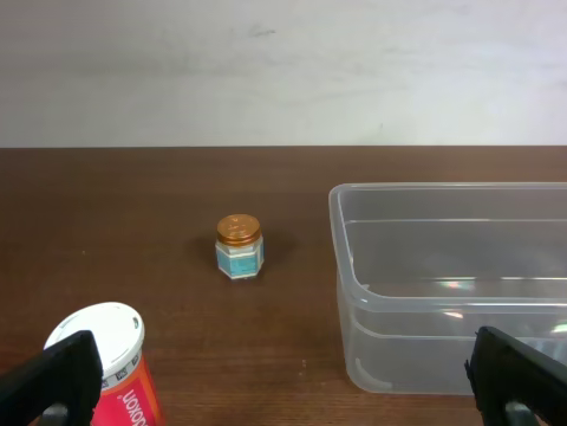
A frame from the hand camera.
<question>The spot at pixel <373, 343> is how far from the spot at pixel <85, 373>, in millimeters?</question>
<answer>Somewhere around 176 millimeters.</answer>
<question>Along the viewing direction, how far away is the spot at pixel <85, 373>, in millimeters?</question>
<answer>Roughly 89 millimeters.</answer>
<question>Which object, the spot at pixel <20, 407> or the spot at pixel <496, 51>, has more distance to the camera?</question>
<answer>The spot at pixel <496, 51>, I'd say.</answer>
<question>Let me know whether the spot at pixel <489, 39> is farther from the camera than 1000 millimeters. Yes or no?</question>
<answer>no</answer>
